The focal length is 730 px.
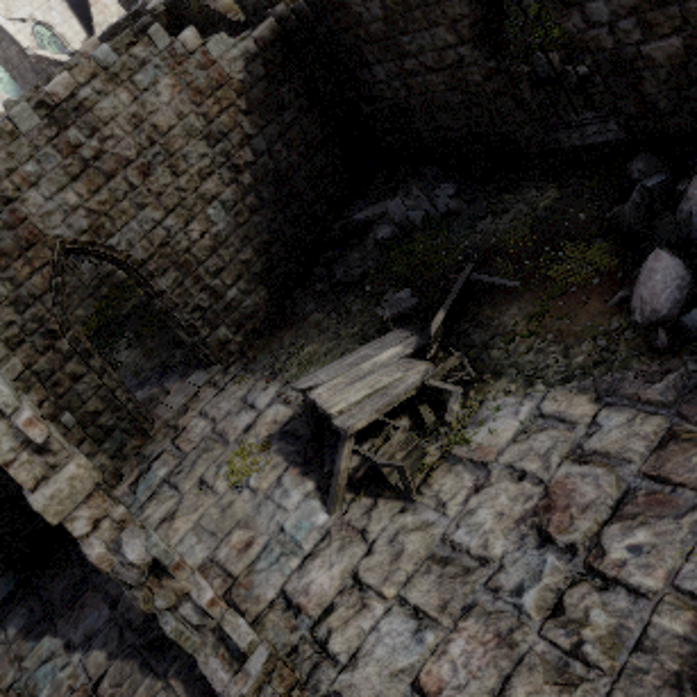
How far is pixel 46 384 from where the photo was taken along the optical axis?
13173mm

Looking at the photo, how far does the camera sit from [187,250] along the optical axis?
14436 millimetres

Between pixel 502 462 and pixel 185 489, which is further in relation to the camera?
pixel 185 489

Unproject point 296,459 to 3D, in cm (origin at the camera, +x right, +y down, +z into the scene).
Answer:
(-89, 167, 1178)

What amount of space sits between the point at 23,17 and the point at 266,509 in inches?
1216

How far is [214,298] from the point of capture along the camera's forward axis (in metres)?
15.0

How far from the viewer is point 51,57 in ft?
96.6

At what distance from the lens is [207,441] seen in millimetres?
13491

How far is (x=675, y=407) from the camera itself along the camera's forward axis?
865 centimetres

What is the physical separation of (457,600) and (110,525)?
404 centimetres

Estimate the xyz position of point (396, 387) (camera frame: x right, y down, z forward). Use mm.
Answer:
(622, 477, 10784)

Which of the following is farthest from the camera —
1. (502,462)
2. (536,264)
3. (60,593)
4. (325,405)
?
(60,593)

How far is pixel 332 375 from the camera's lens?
440 inches

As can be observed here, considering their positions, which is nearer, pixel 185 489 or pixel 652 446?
pixel 652 446

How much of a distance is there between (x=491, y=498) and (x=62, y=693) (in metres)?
6.76

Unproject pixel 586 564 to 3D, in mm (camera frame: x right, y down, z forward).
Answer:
(2284, 2044, 7899)

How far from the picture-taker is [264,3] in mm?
14318

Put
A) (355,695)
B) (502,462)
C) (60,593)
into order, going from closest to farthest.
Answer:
(355,695) → (502,462) → (60,593)

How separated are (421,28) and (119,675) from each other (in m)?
11.2

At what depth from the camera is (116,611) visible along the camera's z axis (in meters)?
11.4

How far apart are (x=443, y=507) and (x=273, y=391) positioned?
4.98 meters

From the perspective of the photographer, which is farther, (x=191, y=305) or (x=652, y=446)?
(x=191, y=305)

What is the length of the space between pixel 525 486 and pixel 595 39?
643 cm
